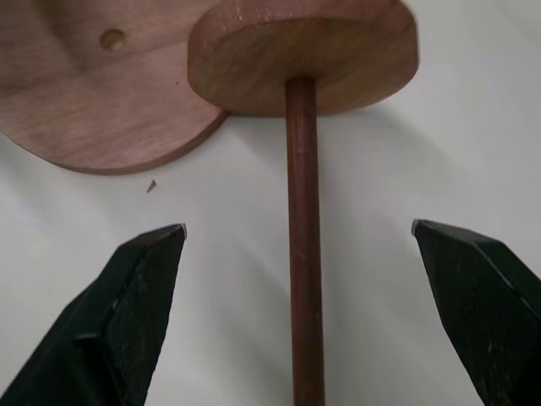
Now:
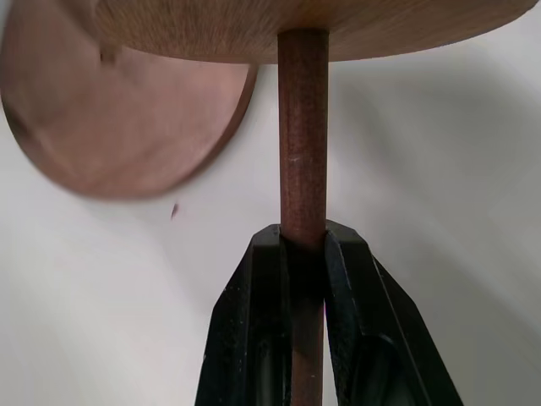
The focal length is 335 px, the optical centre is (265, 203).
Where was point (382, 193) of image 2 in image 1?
[354, 162]
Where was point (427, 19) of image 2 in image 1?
on the gripper
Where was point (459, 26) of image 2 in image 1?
on the gripper
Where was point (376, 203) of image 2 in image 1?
[349, 170]
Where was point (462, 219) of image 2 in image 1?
[417, 188]
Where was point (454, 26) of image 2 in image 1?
on the gripper
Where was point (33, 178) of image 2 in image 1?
out of view
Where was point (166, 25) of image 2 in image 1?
on the gripper
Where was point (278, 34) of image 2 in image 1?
on the gripper
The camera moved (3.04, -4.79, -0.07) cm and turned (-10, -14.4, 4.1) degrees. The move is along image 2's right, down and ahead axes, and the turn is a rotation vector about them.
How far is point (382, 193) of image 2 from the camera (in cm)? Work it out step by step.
Match in image 1: (354, 162)
Lens distortion: small
With the camera's turn undone = (354, 162) rotated by (10, 14.4, -4.1) degrees = (453, 82)
Parallax in y = 82 - 193 = -111 px
Pixels from centre = 82 - 203 = -121 px
Depth = (focal length * move down - pixels from centre * move ahead) / parallax = (335 * (-4.79) - (-121) * (-0.07)) / (-111) = (-1604.65 - 8.47) / (-111) = -1613.12 / (-111) = 14.5 cm
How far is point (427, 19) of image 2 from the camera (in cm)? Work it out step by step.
Match in image 1: it moves with the camera, so can't triangulate
Depth by eye ~ 7.4 cm
